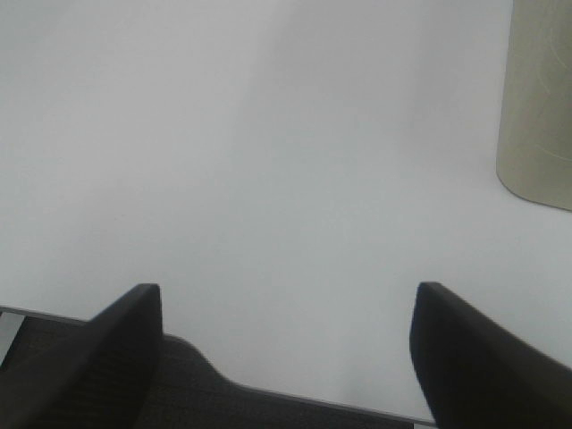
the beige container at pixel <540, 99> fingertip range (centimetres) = 29.2
